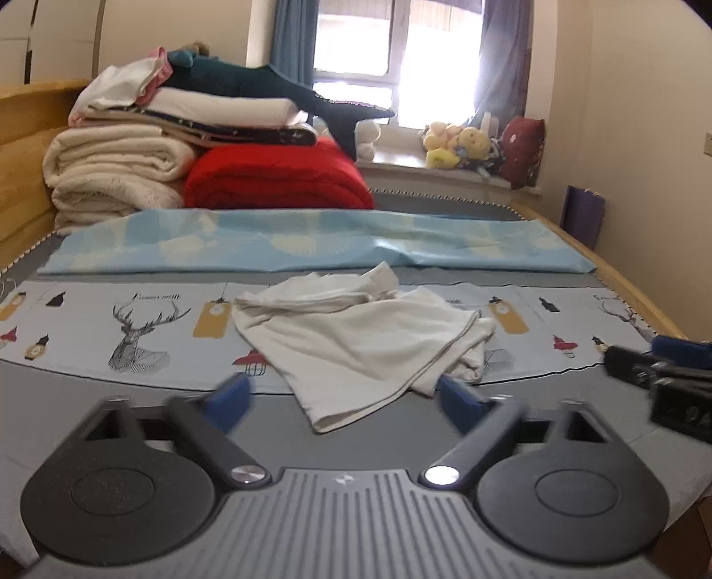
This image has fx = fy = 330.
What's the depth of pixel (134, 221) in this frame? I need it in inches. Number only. 31.8
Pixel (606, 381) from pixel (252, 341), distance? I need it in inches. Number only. 27.4
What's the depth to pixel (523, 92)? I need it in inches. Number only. 61.3
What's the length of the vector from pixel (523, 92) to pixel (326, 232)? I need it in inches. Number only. 67.7
